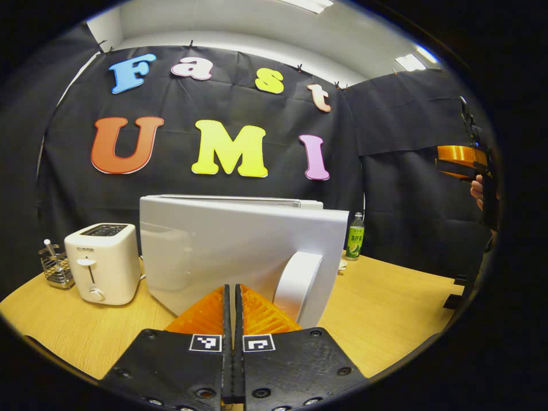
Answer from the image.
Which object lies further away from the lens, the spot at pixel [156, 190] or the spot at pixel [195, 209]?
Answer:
the spot at pixel [156, 190]
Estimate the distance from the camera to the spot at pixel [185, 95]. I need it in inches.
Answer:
~24.4 inches
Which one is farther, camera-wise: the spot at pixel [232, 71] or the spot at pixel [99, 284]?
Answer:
the spot at pixel [232, 71]
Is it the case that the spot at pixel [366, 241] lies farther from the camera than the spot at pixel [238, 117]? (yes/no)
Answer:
yes
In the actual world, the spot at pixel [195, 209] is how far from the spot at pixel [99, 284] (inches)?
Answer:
~10.4 inches
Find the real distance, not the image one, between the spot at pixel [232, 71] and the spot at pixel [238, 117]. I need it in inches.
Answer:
~14.9 inches
